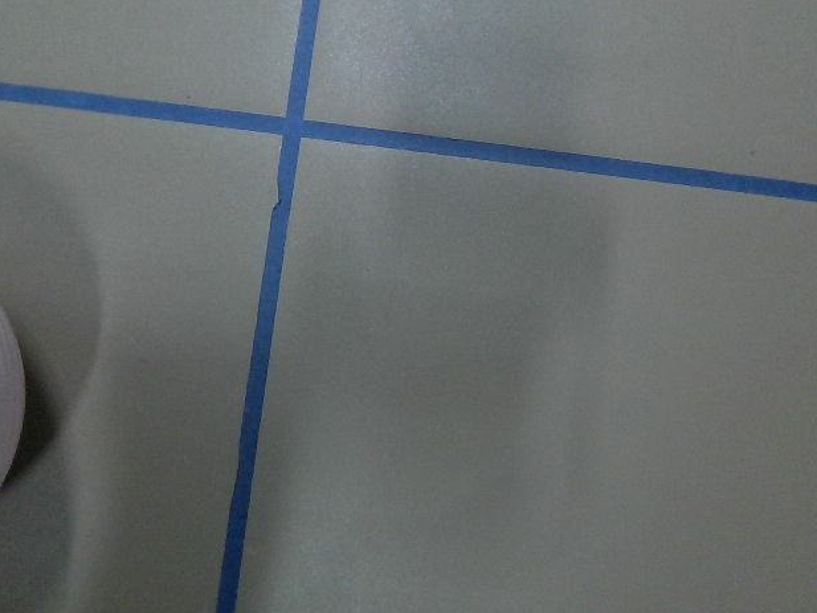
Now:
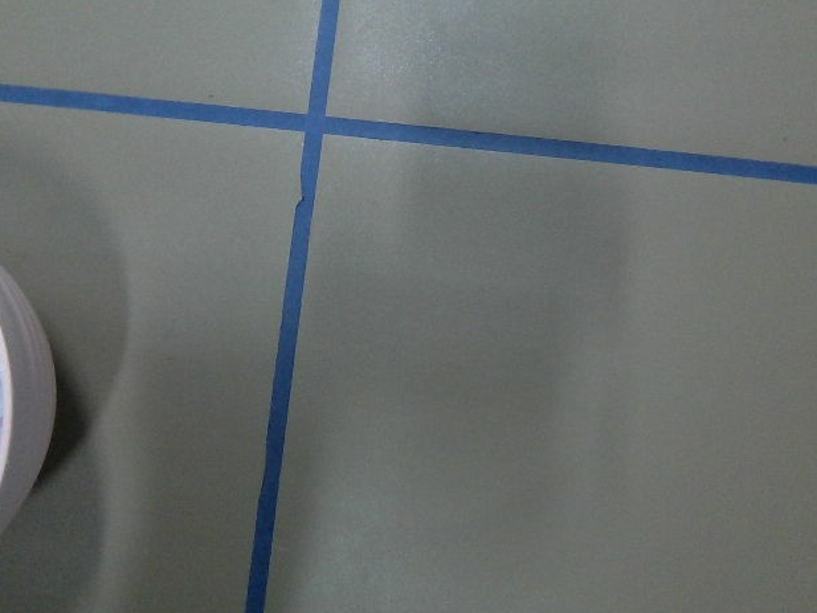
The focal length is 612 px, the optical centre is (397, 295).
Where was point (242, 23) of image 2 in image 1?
[221, 24]
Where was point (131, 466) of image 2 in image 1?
[101, 468]
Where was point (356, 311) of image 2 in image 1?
[332, 315]
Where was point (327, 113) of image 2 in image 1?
[305, 116]
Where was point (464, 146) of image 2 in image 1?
[441, 153]
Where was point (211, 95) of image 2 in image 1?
[188, 96]
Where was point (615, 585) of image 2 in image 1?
[582, 588]
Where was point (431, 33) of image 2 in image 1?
[410, 40]
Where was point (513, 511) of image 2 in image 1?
[483, 515]
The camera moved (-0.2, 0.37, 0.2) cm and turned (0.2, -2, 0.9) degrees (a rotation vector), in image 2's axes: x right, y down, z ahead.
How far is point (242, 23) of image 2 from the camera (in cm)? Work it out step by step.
Same point in image 1: (221, 24)
Lens distortion: small
Corrected for the turn = (221, 24) rotated by (-0.2, 2, -0.9) degrees = (240, 32)
Shift in y = 32 - 23 = 9 px, too small to triangulate
Depth ~ 34.8 cm
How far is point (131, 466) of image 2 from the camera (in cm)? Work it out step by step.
Same point in image 1: (101, 468)
Lens distortion: small
Corrected for the turn = (101, 468) rotated by (-0.2, 2, -0.9) degrees = (129, 472)
Shift in y = 472 - 466 = 6 px, too small to triangulate
Depth ~ 33.0 cm
